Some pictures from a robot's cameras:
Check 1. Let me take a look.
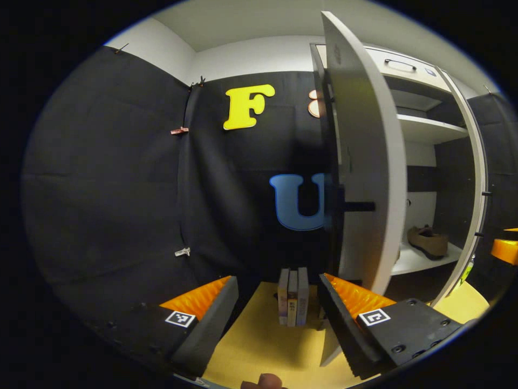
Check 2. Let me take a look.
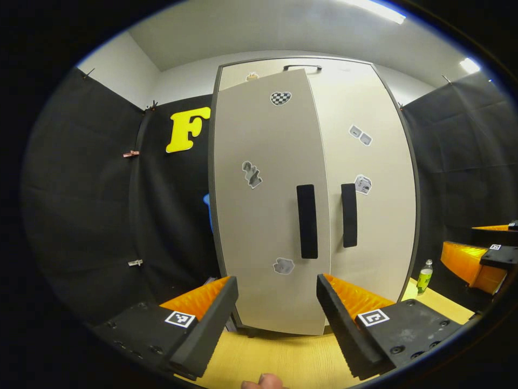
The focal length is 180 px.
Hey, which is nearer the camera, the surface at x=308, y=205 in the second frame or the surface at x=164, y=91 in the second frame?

The surface at x=308, y=205 in the second frame

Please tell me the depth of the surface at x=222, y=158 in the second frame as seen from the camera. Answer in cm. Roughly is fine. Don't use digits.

Thirty-nine centimetres

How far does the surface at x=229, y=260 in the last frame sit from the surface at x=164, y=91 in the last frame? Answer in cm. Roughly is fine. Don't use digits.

One hundred forty-three centimetres

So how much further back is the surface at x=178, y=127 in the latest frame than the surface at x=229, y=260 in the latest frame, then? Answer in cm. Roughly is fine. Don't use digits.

Fifty-five centimetres

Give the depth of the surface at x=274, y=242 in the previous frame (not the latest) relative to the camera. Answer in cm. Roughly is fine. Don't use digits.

Eighty-seven centimetres

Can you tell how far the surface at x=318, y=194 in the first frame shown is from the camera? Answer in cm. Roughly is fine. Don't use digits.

Eighty centimetres

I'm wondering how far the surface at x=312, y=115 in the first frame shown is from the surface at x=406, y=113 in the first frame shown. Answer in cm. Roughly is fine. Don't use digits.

Forty-eight centimetres

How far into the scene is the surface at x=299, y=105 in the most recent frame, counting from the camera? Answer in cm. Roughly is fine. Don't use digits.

Thirty-one centimetres

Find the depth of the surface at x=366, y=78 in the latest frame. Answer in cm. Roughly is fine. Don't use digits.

Thirty-two centimetres

